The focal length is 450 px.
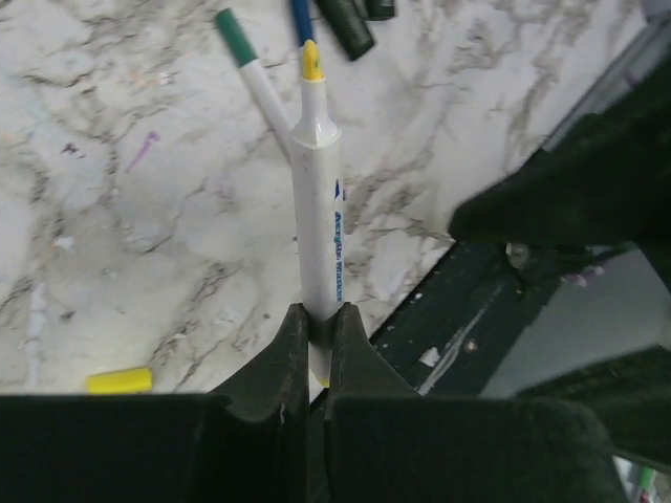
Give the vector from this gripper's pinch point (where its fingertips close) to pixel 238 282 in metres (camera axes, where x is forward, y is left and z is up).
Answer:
(0.130, 0.056, 0.002)

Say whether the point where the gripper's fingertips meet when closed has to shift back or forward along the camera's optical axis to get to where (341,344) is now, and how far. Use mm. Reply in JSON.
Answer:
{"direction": "back", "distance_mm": 43}

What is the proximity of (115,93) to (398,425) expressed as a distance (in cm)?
25.4

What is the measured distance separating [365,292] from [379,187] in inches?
3.06

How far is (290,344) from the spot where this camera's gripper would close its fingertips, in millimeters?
43

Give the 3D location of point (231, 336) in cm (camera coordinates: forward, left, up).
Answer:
(27.9, 6.3, -5.2)

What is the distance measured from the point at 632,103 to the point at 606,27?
0.45 meters

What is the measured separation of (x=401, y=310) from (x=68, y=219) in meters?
0.23

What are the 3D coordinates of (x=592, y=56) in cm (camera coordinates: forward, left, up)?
(47.2, -27.4, 20.8)

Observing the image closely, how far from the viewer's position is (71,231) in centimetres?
23.1

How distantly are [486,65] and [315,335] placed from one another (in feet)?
1.16

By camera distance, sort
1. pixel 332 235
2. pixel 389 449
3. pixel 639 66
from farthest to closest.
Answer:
pixel 639 66
pixel 332 235
pixel 389 449

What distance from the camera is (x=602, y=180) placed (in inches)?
5.71

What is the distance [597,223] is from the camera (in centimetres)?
15.9

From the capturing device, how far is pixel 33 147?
8.67 inches

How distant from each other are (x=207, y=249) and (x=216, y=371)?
0.07 m

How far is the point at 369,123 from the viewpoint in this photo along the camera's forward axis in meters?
0.32

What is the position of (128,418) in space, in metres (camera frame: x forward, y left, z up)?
(0.034, 0.015, -0.012)

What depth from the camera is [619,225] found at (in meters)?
0.16

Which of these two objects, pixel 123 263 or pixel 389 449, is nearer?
pixel 389 449

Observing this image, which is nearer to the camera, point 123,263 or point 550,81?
point 123,263

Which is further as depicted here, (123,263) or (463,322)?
(463,322)

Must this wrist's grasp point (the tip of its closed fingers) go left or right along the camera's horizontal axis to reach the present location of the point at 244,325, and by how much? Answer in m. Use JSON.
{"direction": "left", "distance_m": 0.053}

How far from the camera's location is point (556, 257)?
0.44m

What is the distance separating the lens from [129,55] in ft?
0.79

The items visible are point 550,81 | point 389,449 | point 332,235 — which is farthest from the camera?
point 550,81

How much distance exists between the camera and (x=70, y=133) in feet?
0.75
